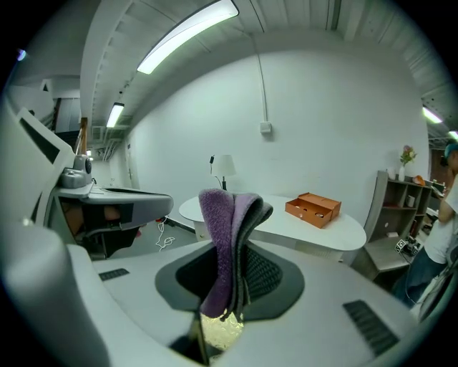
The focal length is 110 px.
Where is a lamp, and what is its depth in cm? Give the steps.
Location: (223, 167)
Edges: (211, 172), (235, 172)
Apparent span = 235 - 211 = 24 px
Real span: about 20.2 cm
Distance from the camera = focal length * real span / apparent span = 110 * 20.2 / 24 = 92.6 cm
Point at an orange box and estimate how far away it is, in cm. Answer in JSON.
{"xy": [308, 206], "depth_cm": 57.4}
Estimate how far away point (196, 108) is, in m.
1.116
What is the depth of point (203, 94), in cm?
103.1
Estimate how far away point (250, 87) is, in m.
0.794
